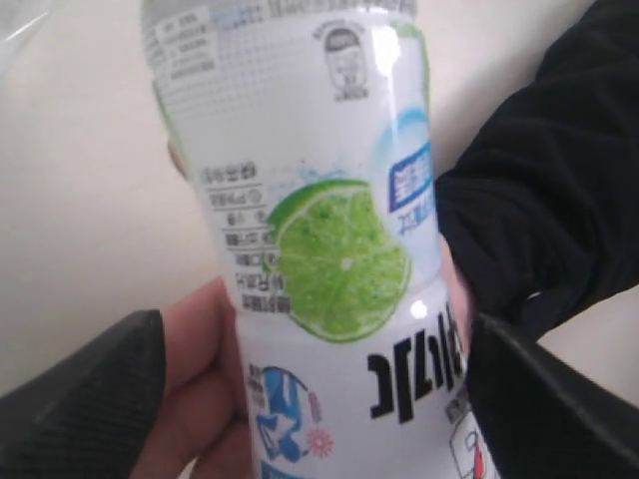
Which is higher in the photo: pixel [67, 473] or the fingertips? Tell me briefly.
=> The fingertips are higher in the photo.
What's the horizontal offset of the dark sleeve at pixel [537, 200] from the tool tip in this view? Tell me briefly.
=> Should be 0.10 m to the right.
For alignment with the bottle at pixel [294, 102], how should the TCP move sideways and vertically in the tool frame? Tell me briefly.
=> Roughly 0.01 m to the left and 0.06 m up.
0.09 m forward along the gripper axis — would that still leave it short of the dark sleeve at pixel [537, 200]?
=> yes
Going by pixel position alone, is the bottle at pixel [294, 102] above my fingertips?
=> Yes.
